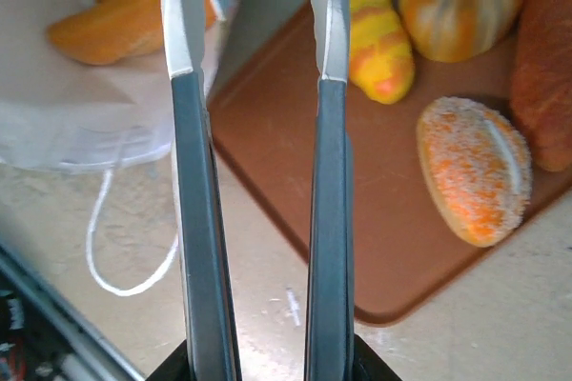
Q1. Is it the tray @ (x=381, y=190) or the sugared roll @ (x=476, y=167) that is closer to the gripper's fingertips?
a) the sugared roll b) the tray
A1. a

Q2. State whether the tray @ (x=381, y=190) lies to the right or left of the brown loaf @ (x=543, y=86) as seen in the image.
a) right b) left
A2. b

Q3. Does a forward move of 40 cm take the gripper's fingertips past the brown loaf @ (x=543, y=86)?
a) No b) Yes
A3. b

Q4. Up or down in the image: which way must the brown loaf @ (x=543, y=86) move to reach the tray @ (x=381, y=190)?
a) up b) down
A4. b

